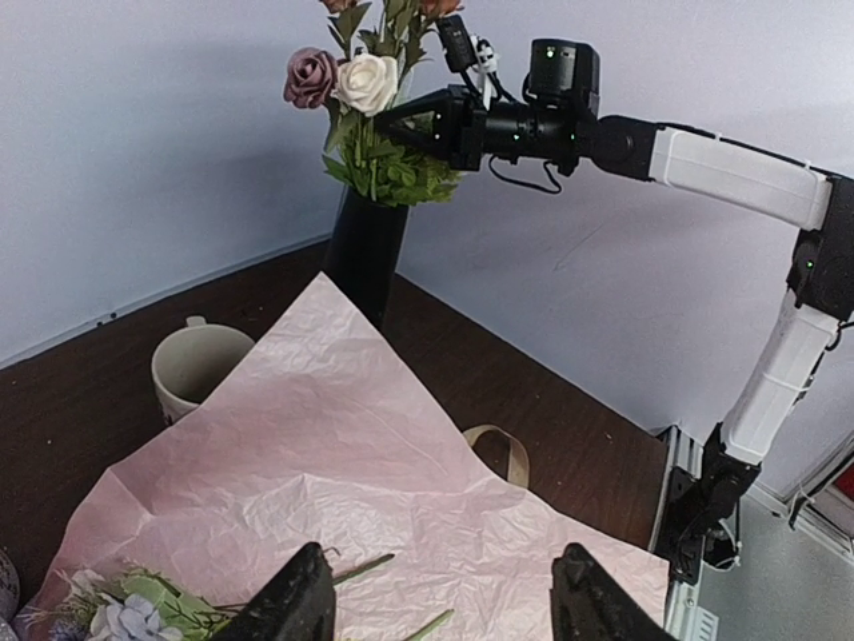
1. To get the vase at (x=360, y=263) to the paper at (x=322, y=444), which way does it have to go in the frame: down or up?
1) down 2) up
1) down
2. Hey, if someone wanted to slide the vase so it lines up with the gripper, would they push it right or left in the photo?
1) right 2) left
1) right
3. Quick check: is the paper at (x=322, y=444) to the right of the end effector?
1) No 2) Yes
1) No
